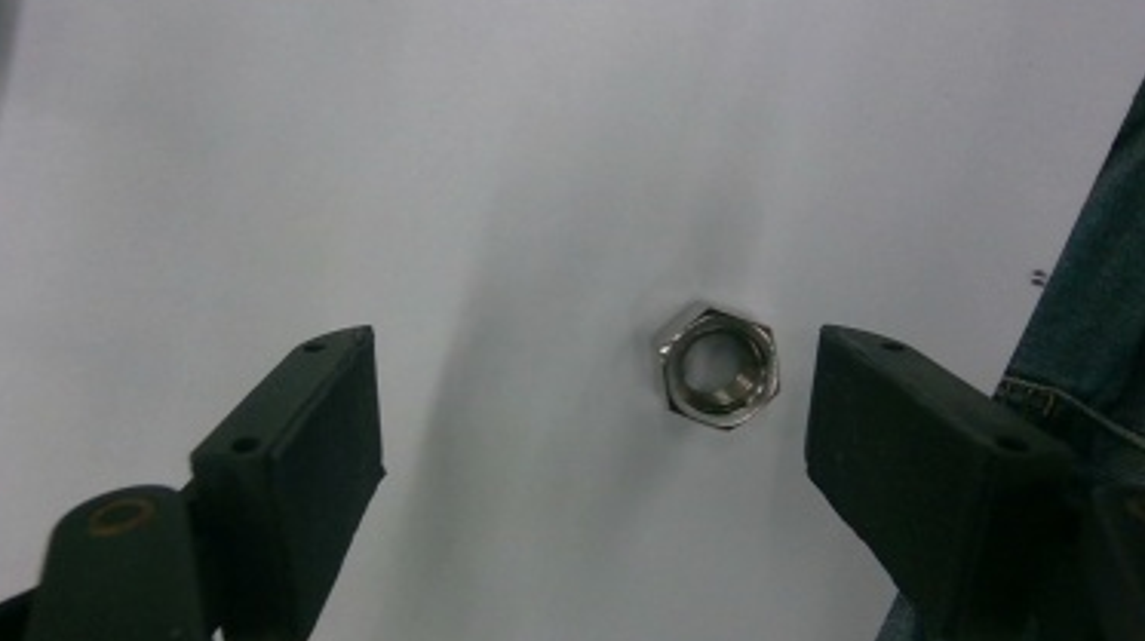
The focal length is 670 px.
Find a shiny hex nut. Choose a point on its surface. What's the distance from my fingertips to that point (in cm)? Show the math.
Where the fingertips would meet: at (599, 366), depth ≈ 11.4 cm
Shiny hex nut: at (722, 406), depth ≈ 12.4 cm
Forward = object depth - fingertip depth = 12.4 - 11.4 = 1.0 cm
Right of the fingertips ≈ 2.4 cm
Down from the fingertips ≈ 0.8 cm
Total distance = √(forward² + right² + down²) = √(1.0² + 2.4² + 0.8²) = 2.7 cm
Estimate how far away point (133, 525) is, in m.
0.062
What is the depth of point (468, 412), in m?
0.136
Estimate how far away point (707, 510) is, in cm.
13.7
